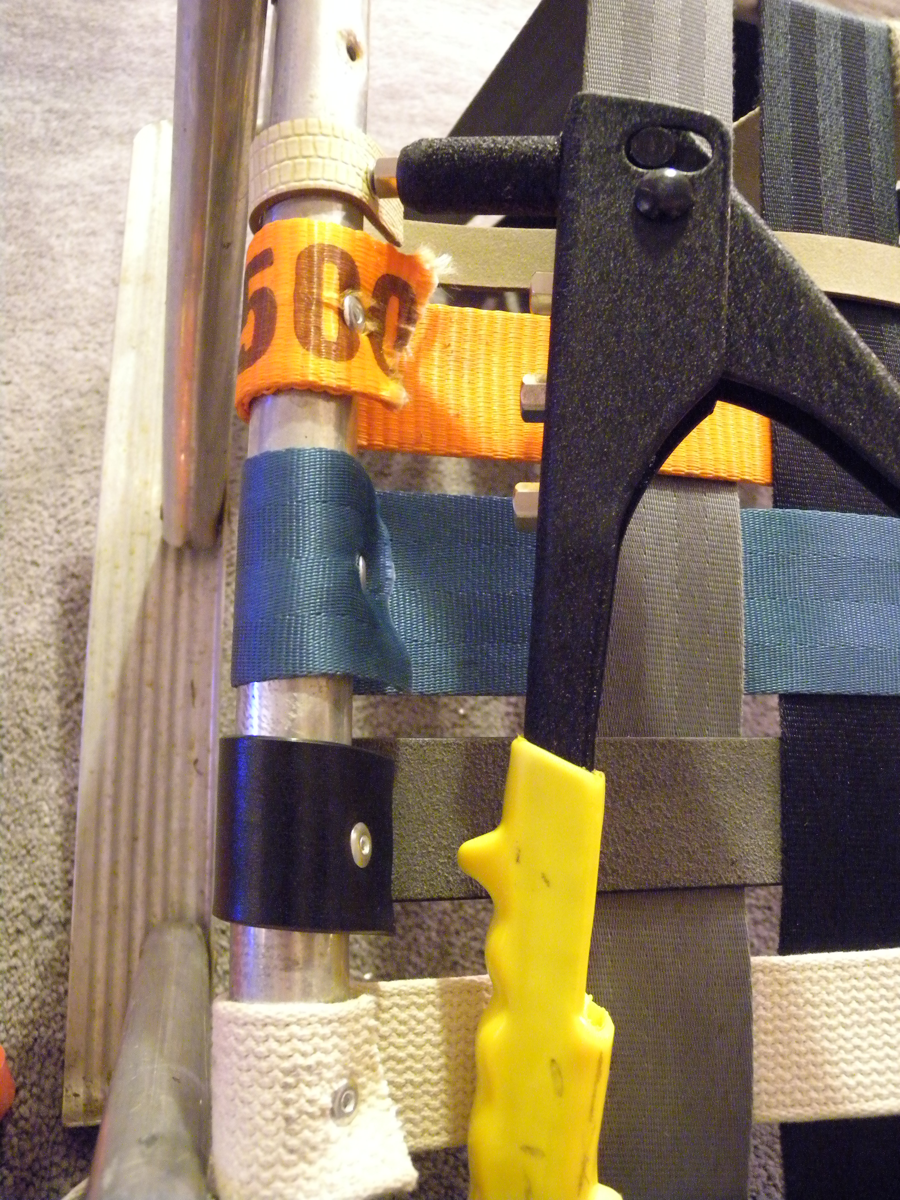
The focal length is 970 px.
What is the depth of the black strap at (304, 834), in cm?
20.8
